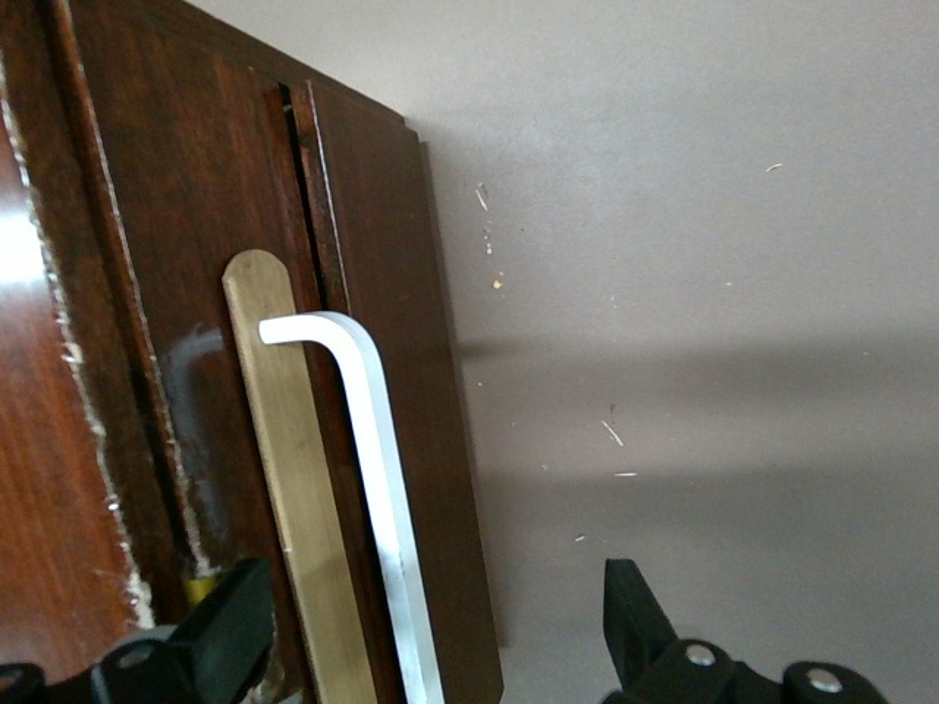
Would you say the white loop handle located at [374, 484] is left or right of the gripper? For the white loop handle located at [374, 484], it's left.
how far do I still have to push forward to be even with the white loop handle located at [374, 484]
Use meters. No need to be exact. The white loop handle located at [374, 484]: 0.01 m.
